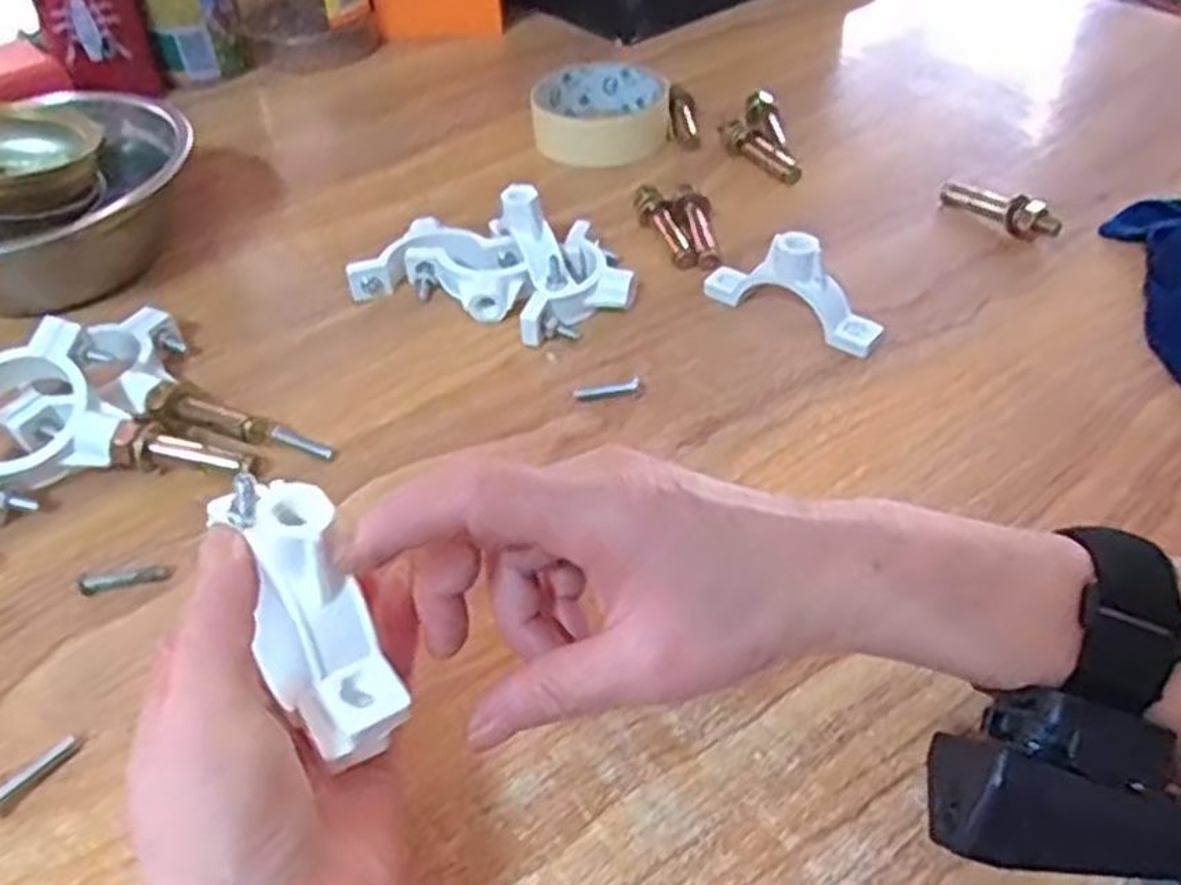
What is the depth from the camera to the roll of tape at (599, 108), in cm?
60.6
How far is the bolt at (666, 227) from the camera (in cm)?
50.9
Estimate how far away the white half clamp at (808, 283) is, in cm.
44.4
